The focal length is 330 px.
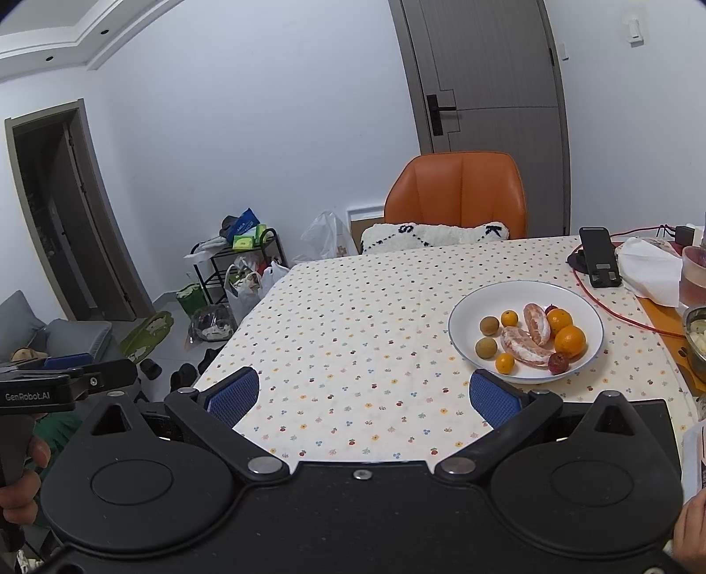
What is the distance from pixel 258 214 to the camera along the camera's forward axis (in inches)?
83.08

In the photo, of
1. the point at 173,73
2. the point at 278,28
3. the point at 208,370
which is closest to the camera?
the point at 208,370

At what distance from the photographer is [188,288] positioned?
2201 mm

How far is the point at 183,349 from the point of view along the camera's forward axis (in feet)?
6.359

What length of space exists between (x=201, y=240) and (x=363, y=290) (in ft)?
6.957

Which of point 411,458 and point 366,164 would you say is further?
point 366,164

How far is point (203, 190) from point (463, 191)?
1.871 meters

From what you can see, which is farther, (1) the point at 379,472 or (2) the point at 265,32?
(2) the point at 265,32

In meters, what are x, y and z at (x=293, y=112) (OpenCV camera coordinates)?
(-0.410, -1.067, 1.728)

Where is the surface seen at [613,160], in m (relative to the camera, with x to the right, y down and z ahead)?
(1.106, -0.579, 1.049)

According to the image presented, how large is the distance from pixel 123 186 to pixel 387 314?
2803mm

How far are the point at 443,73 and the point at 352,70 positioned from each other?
50.6 centimetres

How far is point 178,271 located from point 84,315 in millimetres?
1679

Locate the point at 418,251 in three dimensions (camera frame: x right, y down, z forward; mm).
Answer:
(124, -91, 729)

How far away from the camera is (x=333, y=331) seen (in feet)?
1.717

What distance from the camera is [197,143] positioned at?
1.906 m

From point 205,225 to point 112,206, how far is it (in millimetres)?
958

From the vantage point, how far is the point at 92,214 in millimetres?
2083

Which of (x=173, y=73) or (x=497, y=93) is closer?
(x=497, y=93)

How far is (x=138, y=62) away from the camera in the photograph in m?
1.586

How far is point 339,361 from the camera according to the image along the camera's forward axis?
1.496ft

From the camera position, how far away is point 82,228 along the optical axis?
214.2cm

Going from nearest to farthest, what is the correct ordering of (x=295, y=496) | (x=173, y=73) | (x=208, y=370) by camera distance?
(x=295, y=496), (x=208, y=370), (x=173, y=73)
